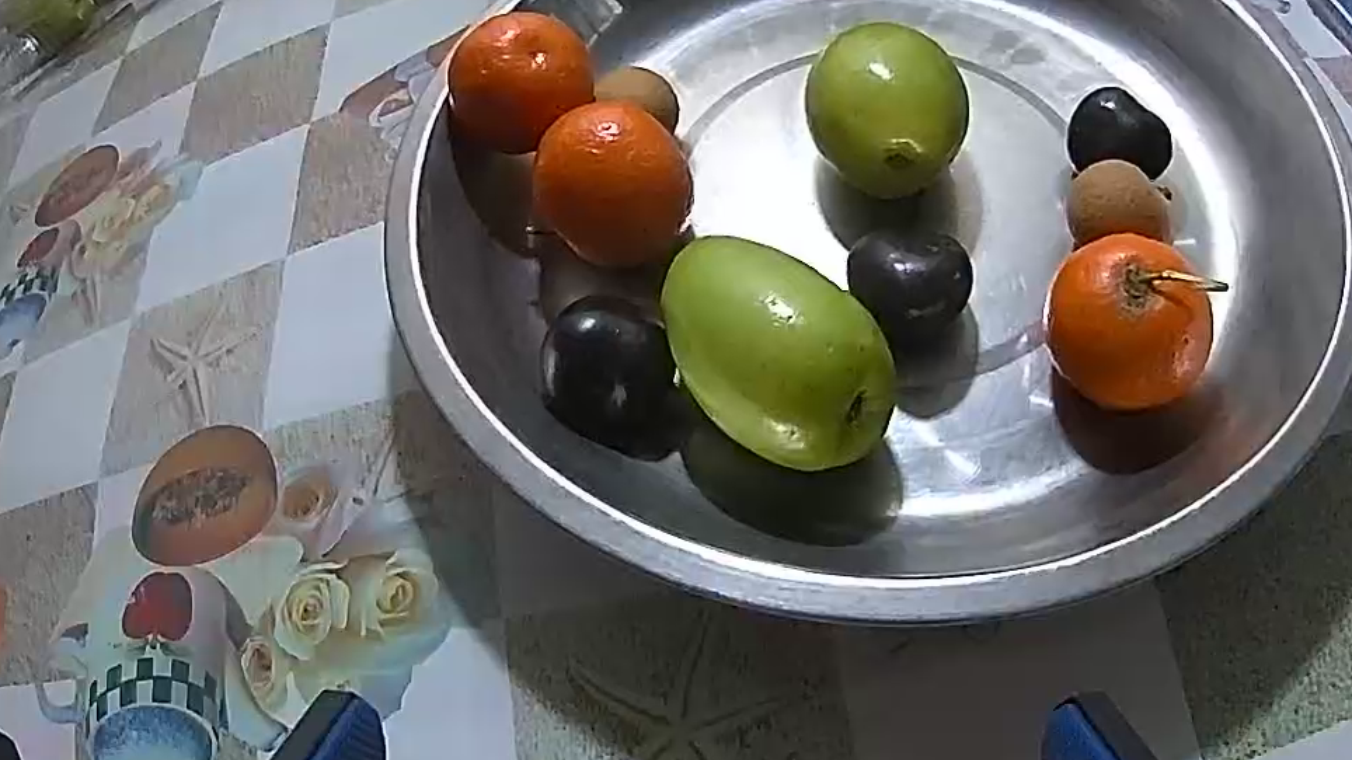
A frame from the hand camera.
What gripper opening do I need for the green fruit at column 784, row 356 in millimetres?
35
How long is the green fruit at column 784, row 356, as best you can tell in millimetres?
54
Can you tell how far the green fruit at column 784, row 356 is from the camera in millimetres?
156
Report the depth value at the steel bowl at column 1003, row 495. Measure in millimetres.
170
